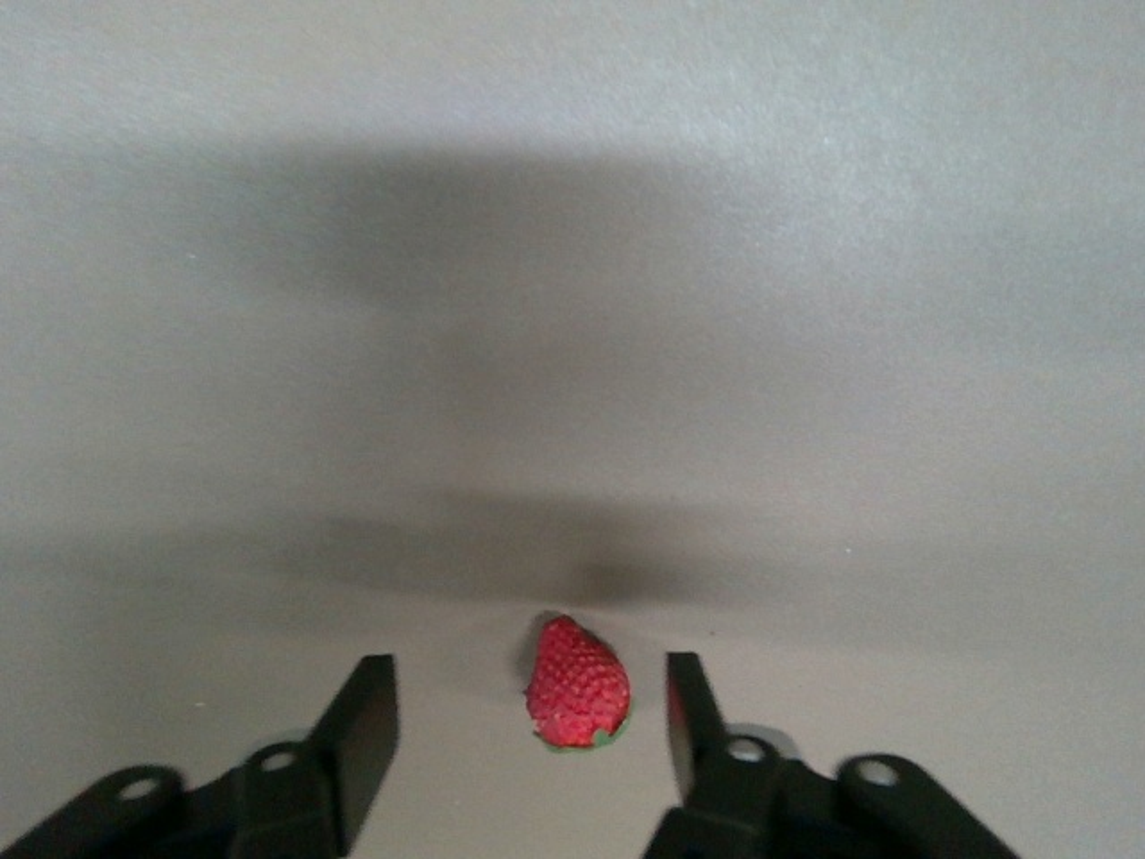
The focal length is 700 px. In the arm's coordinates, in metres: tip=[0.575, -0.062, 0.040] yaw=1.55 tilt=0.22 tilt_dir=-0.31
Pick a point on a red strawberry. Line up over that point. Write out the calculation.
Red strawberry: pixel (578, 693)
Spot straight below the gripper: (549, 581)
Error right in the image ≈ 0.009 m
Error up in the image ≈ -0.023 m
Image right, in the arm's axes = (cos(yaw), sin(yaw)) = (cos(1.55), sin(1.55)) = (0.021, 1.000)
Image up, in the arm's axes = (-sin(yaw), cos(yaw)) = (-1.000, 0.021)
Move = error right × image right + error up × image up = 0.009 × (0.021, 1.000) + (-0.023) × (-1.000, 0.021) = (0.023, 0.009) m
New position = tip + move = (0.575, -0.062) + (0.023, 0.009) = (0.598, -0.053) m
Length of the move = √(0.023² + 0.009²) = 0.025 m
Already lined up (within 0.02 m)? 0.025 ≥ 0.02, so no
